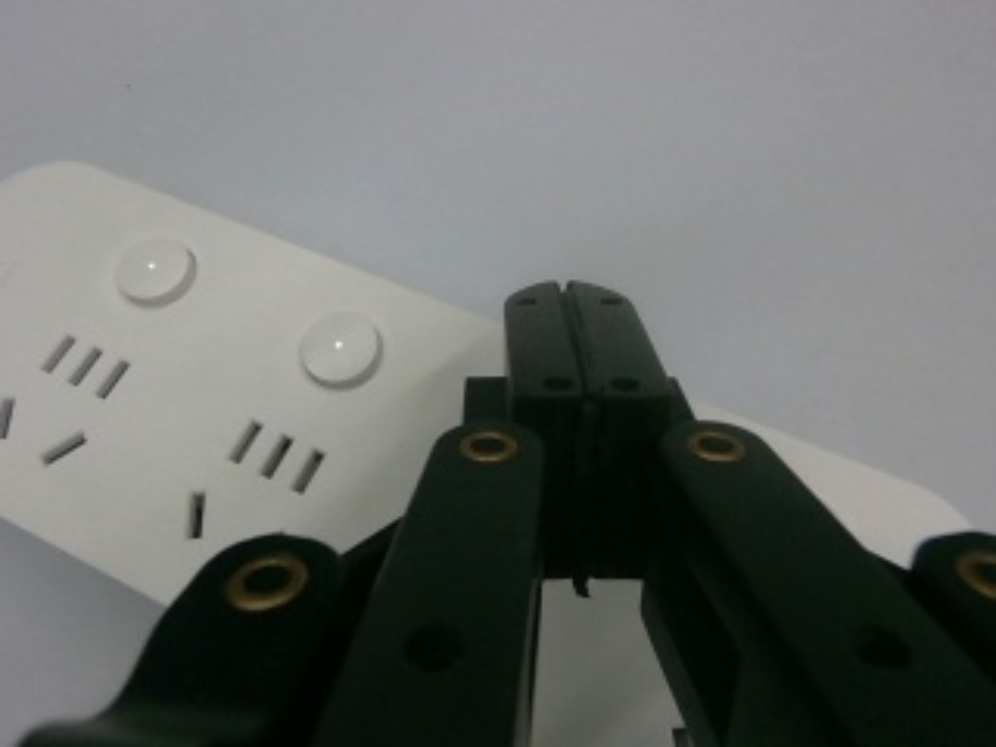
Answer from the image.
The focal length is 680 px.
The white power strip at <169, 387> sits 4.7 in from the camera.
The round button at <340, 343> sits 4.8 in from the camera.
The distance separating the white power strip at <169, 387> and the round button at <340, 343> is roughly 1.2 in.
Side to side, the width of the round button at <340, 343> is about 0.6 in.
